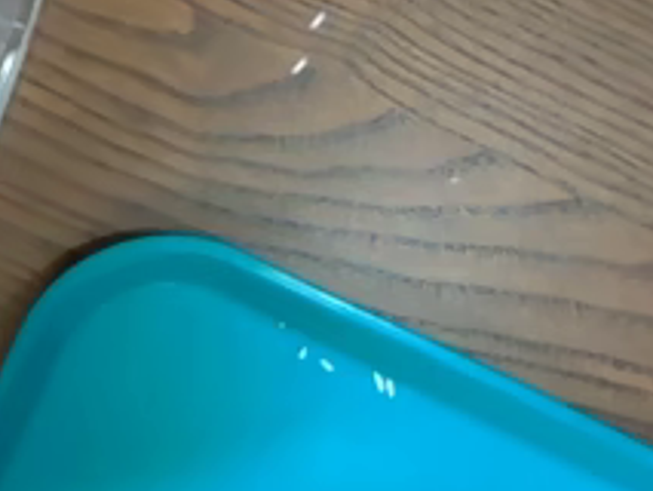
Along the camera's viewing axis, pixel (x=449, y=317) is 12.6 inches out.
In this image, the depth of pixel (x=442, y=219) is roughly 12.5 inches.
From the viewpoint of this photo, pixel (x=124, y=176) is 11.7 inches away.
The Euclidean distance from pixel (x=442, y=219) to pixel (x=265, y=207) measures 2.2 inches.
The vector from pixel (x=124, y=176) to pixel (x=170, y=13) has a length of 2.0 inches.
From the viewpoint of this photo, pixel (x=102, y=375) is 11.6 inches away.
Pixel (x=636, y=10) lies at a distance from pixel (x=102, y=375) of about 7.9 inches.
